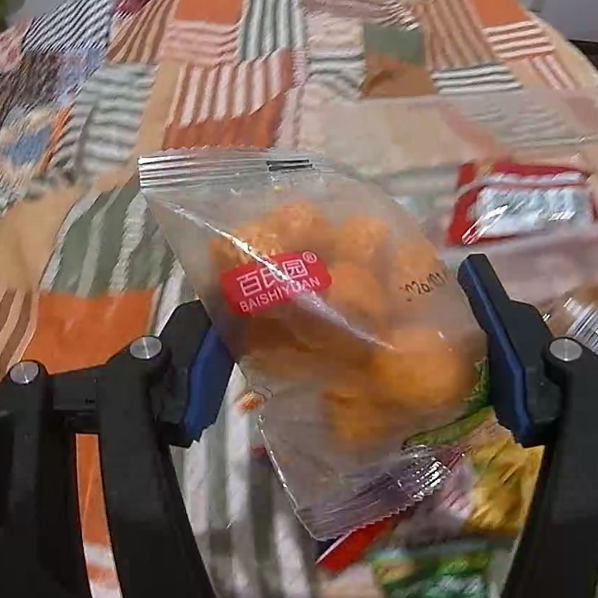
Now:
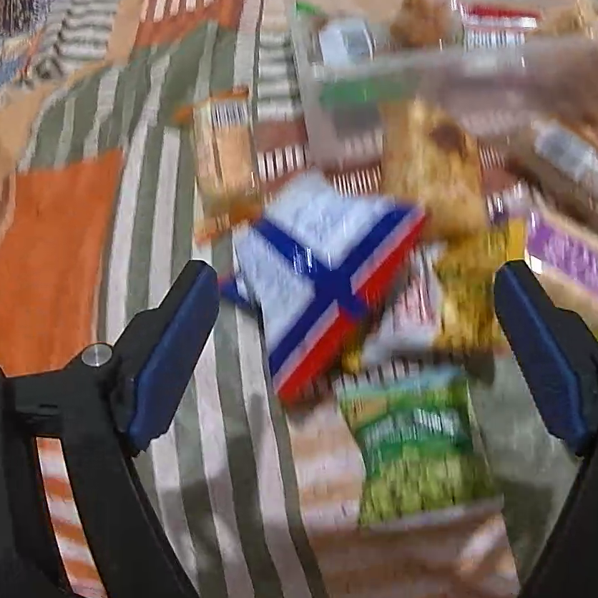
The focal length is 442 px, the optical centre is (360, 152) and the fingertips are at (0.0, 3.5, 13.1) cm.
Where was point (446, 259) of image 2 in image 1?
[481, 450]
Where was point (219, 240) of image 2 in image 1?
[254, 403]
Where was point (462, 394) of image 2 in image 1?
[484, 560]
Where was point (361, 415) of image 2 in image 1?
[390, 576]
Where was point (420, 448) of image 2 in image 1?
out of view
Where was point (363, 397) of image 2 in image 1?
[392, 561]
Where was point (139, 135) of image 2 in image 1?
[171, 282]
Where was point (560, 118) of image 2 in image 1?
[594, 287]
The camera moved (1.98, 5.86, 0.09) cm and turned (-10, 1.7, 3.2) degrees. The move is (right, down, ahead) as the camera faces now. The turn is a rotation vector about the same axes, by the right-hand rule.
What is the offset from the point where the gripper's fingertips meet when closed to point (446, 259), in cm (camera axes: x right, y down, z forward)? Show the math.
Match in image 1: (481, 450)
Lens distortion: too large to triangulate
Depth ≈ 18.9 cm
Right of the camera ≈ 3.8 cm
Down from the camera ≈ 4.8 cm
Offset = (right, down, depth) − fingertips = (3.8, 4.8, 18.9) − (0.0, 3.5, 13.1) = (3.8, 1.3, 5.8) cm
Between the fingers? no
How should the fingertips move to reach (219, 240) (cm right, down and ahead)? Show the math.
Match in image 1: (254, 403)
Lens distortion: too large to triangulate
Depth ≈ 24.2 cm
Right of the camera ≈ -8.1 cm
Down from the camera ≈ 5.1 cm
Offset = (right, down, depth) − fingertips = (-8.1, 5.1, 24.2) − (0.0, 3.5, 13.1) = (-8.1, 1.6, 11.1) cm
Between the fingers? no
